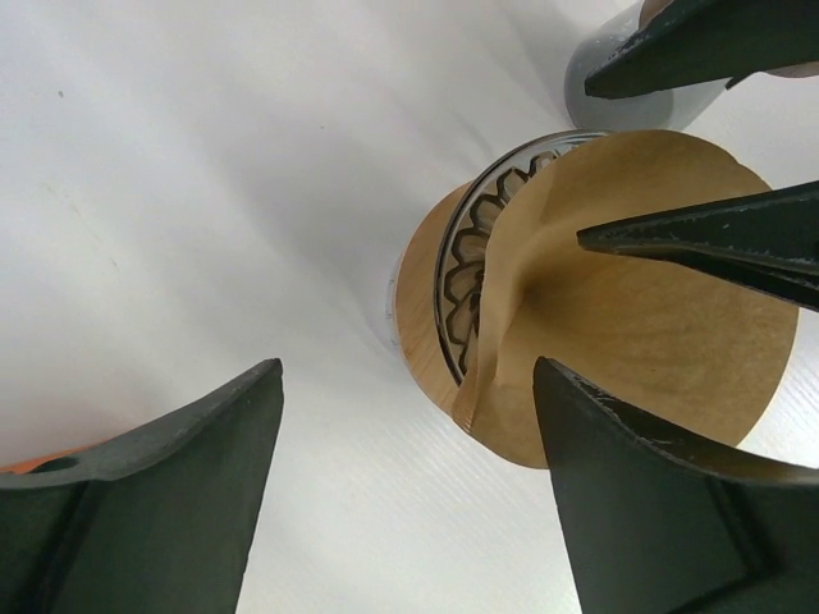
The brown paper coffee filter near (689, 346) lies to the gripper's right.
